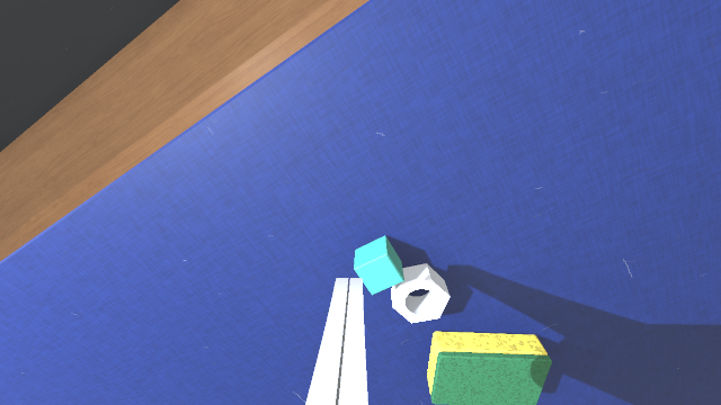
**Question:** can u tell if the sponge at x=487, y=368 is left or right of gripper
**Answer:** Relative to the gripper, the sponge at x=487, y=368 is on the right.

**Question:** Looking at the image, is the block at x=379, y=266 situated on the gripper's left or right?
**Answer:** Aligning the TCP with the block at x=379, y=266 requires a shift to the right.

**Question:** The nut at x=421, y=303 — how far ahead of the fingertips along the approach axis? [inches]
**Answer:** The fingertips would draw level with the nut at x=421, y=303 after a forward move of 2 inches.

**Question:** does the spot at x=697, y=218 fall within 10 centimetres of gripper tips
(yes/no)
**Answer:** no

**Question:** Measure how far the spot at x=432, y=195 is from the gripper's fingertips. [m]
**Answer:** The straight-line distance between the gripper tips and the spot at x=432, y=195 is 0.09 metres.

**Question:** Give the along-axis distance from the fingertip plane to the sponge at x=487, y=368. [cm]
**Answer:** The forward offset of the sponge at x=487, y=368 from the gripper's fingertips along the tool axis is 3 centimetres.

